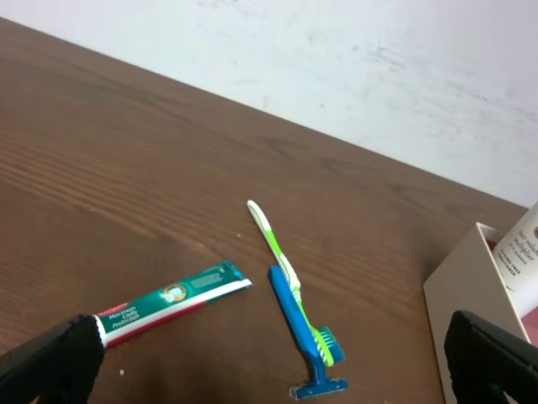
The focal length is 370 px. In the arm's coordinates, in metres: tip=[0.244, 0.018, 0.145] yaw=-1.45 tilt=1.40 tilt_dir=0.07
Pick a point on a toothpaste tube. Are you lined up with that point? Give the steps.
Toothpaste tube: at (136, 315)
Going straight down, the gripper lands: below the picture
Error right in the picture ≈ -0.043 m
Error up in the picture ≈ 0.090 m
Picture right, in the arm's axes = (cos(yaw), sin(yaw)) = (cos(-1.45), sin(-1.45)) = (0.121, -0.993)
Picture up, in the arm's axes = (-sin(yaw), cos(yaw)) = (0.993, 0.121)
Move = error right × picture right + error up × picture up = -0.043 × (0.121, -0.993) + 0.090 × (0.993, 0.121) = (0.084, 0.054) m
Target = tip + move = (0.244, 0.018) + (0.084, 0.054) = (0.328, 0.072) m
Length of the move = √(0.084² + 0.054²) = 0.100 m
Lined up (within 0.02 m)? 0.100 ≥ 0.02, so no
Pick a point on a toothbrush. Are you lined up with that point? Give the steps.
Toothbrush: at (327, 347)
Going straight down, the gripper lands: below the picture
Error right in the picture ≈ 0.096 m
Error up in the picture ≈ 0.099 m
Picture right, in the arm's axes = (cos(yaw), sin(yaw)) = (cos(-1.45), sin(-1.45)) = (0.121, -0.993)
Picture up, in the arm's axes = (-sin(yaw), cos(yaw)) = (0.993, 0.121)
Move = error right × picture right + error up × picture up = 0.096 × (0.121, -0.993) + 0.099 × (0.993, 0.121) = (0.110, -0.083) m
Target = tip + move = (0.244, 0.018) + (0.110, -0.083) = (0.354, -0.065) m
Length of the move = √(0.110² + (-0.083)²) = 0.138 m
Lined up (within 0.02 m)? 0.138 ≥ 0.02, so no
